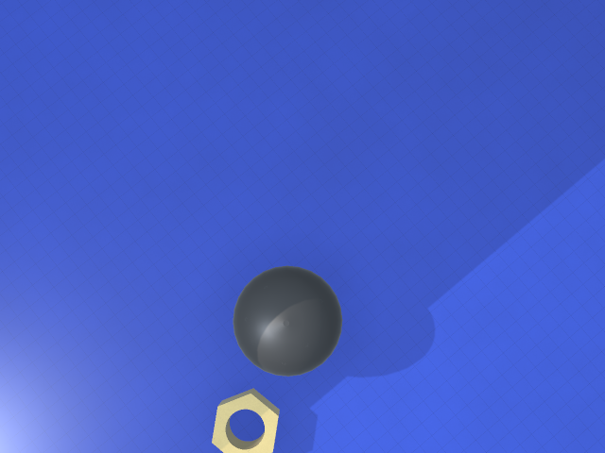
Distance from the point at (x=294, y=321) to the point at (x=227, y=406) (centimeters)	8.3
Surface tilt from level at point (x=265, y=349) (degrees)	36
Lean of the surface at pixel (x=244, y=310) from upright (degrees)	38
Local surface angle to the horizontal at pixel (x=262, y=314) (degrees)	25
